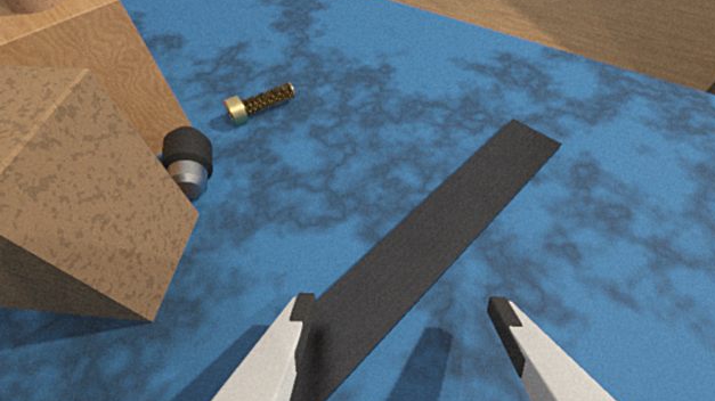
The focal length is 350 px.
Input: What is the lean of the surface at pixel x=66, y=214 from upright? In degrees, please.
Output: 0 degrees.
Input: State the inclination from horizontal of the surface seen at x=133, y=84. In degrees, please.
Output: 90 degrees.
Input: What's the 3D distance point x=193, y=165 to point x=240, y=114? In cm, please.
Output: 5.0 centimeters.
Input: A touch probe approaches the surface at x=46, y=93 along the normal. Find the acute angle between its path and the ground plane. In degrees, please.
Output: 90 degrees.
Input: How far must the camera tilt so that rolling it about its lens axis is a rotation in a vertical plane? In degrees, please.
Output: 53 degrees.
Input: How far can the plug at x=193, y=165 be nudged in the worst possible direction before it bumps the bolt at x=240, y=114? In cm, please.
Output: 2.0 centimeters.
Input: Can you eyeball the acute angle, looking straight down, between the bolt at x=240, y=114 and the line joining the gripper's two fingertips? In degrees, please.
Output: 33 degrees.
